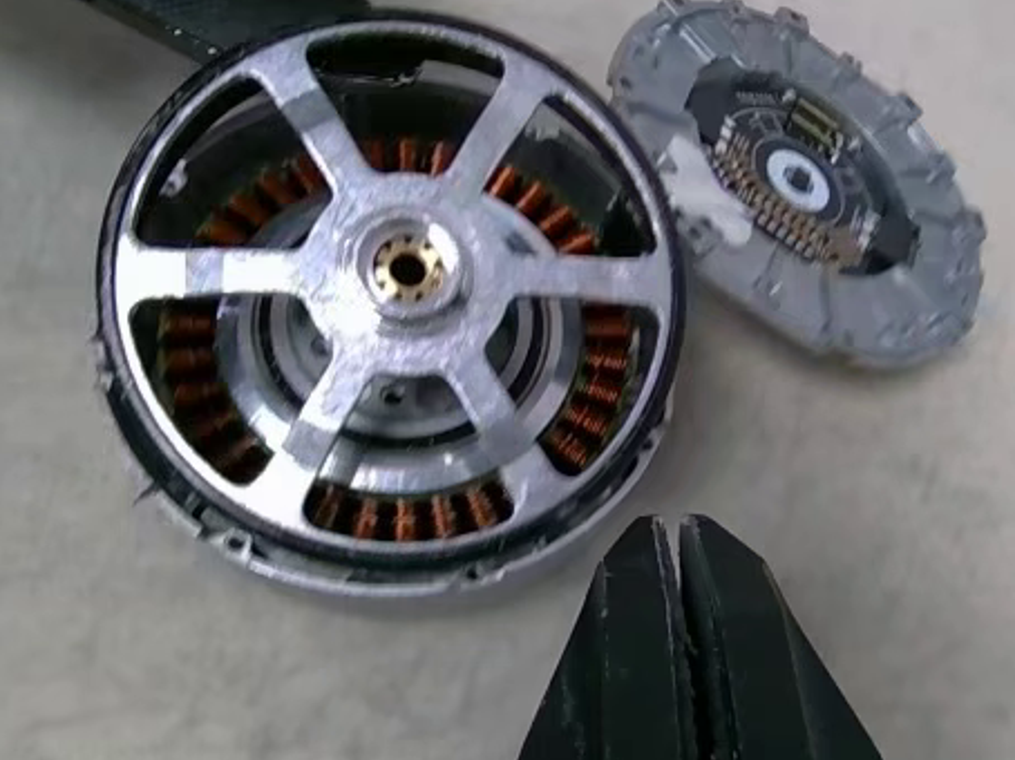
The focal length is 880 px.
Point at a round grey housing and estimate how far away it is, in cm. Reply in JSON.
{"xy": [821, 211], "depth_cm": 17.2}
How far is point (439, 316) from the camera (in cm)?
12.3
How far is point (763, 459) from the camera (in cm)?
16.4
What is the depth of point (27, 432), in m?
0.140
